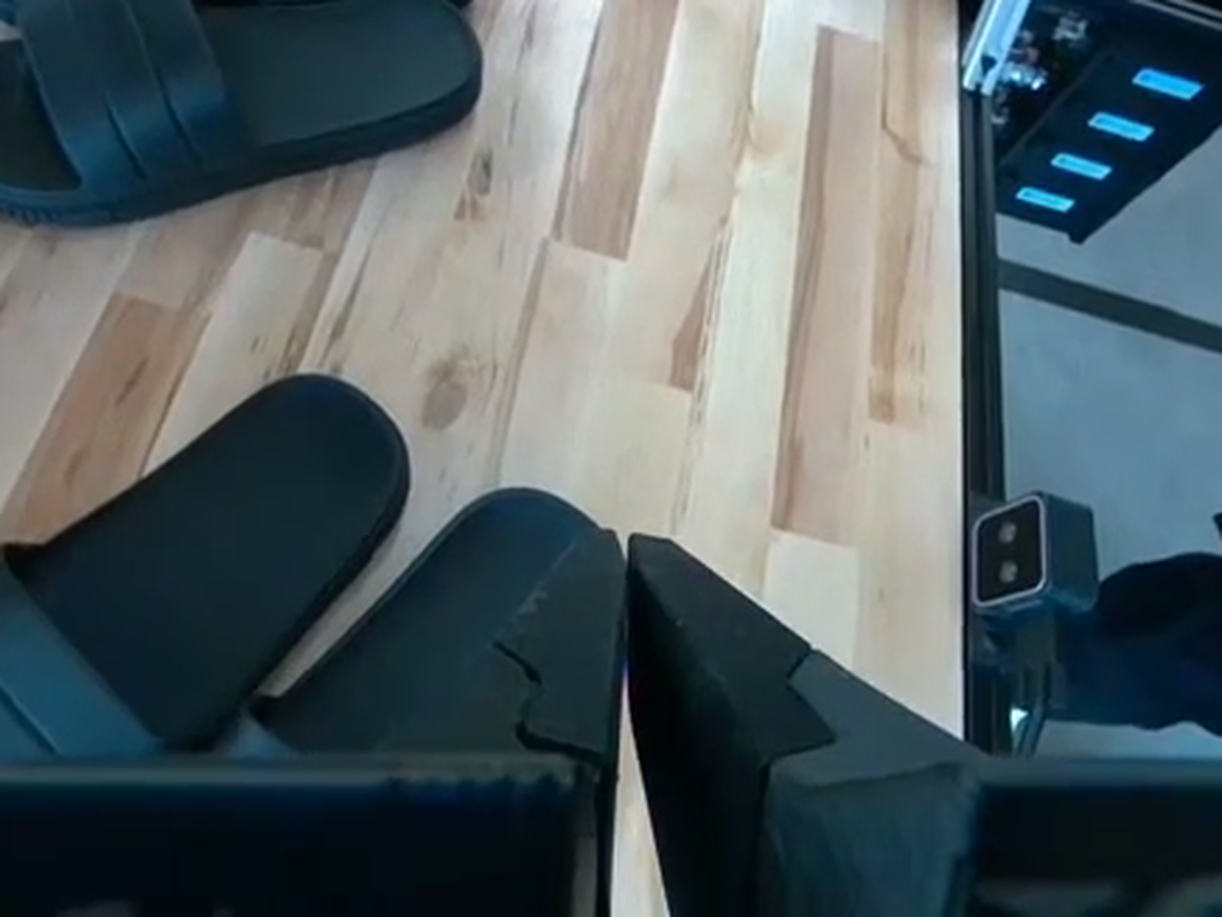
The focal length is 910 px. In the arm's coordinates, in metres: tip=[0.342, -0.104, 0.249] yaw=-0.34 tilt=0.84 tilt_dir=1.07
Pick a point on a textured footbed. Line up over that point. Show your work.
Textured footbed: pixel (186, 581)
Where the gripper would land: (456, 788)
Offset right in the image ≈ -0.101 m
Offset up in the image ≈ 0.061 m
Image right, in the arm's axes = (cos(yaw), sin(yaw)) = (cos(-0.34), sin(-0.34)) = (0.943, -0.333)
Image up, in the arm's axes = (-sin(yaw), cos(yaw)) = (0.333, 0.943)
Move = offset right × image right + offset up × image up = -0.101 × (0.943, -0.333) + 0.061 × (0.333, 0.943) = (-0.075, 0.091) m
Target = tip + move = (0.342, -0.104) + (-0.075, 0.091) = (0.267, -0.013) m
Length of the move = √((-0.075)² + 0.091²) = 0.118 m
Lined up already (within 0.02 m)? 0.118 ≥ 0.02, so no
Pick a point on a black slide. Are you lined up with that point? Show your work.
Black slide: pixel (105, 646)
Where the gripper would land: (456, 788)
Offset right in the image ≈ -0.119 m
Offset up in the image ≈ 0.034 m
Image right, in the arm's axes = (cos(yaw), sin(yaw)) = (cos(-0.34), sin(-0.34)) = (0.943, -0.333)
Image up, in the arm's axes = (-sin(yaw), cos(yaw)) = (0.333, 0.943)
Move = offset right × image right + offset up × image up = -0.119 × (0.943, -0.333) + 0.034 × (0.333, 0.943) = (-0.101, 0.072) m
Target = tip + move = (0.342, -0.104) + (-0.101, 0.072) = (0.241, -0.032) m
Length of the move = √((-0.101)² + 0.072²) = 0.124 m
Lined up (within 0.02 m)? 0.124 ≥ 0.02, so no
